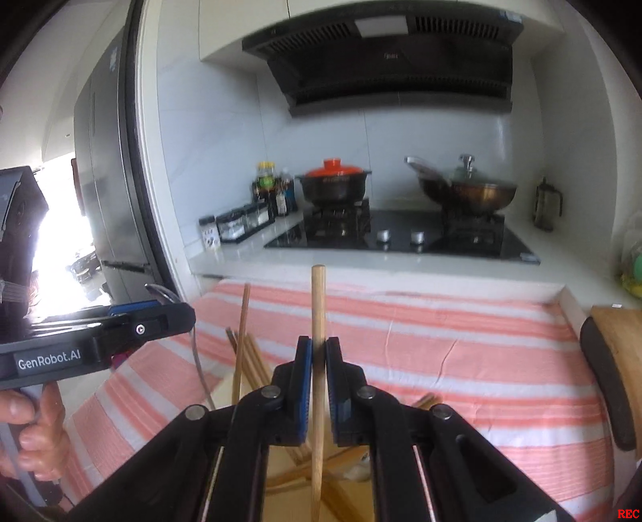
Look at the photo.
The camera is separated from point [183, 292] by 0.721 metres.
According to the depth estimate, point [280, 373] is 0.095 metres from the camera.
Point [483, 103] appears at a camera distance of 0.562 metres.
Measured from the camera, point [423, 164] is 0.399 metres away.
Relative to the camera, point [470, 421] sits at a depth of 0.221 metres.
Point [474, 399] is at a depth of 0.248 metres.
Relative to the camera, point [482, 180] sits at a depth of 0.498 metres.
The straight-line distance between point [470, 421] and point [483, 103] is 0.959 metres.
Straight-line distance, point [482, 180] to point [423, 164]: 0.252 metres.
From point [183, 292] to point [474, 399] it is 0.807 metres.
